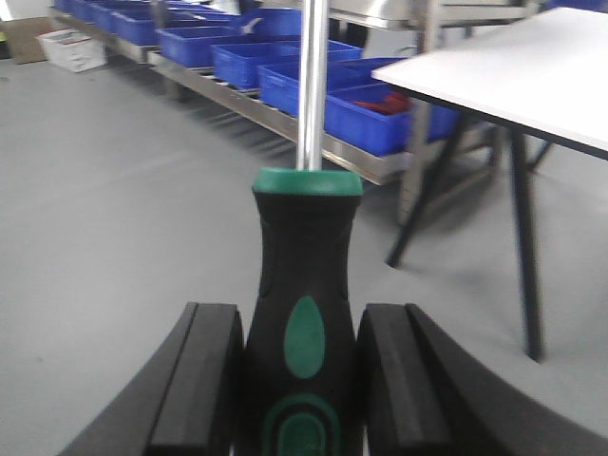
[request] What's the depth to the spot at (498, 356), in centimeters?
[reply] 142.0 cm
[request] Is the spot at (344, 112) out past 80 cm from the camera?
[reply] yes
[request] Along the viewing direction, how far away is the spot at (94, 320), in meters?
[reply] 1.571 m
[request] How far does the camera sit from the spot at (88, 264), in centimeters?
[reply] 181.0 cm
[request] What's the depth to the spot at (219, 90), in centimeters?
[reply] 240.8 cm
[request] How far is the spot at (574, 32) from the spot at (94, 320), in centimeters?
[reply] 191.8 cm
